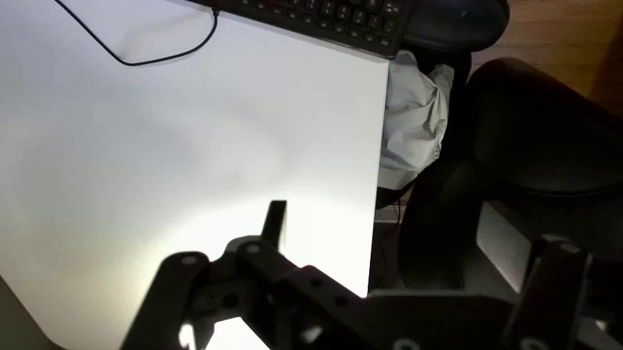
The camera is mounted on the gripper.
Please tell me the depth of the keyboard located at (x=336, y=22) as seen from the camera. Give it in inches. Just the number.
16.6
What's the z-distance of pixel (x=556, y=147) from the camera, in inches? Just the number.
19.8
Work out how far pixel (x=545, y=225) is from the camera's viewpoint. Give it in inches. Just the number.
20.9
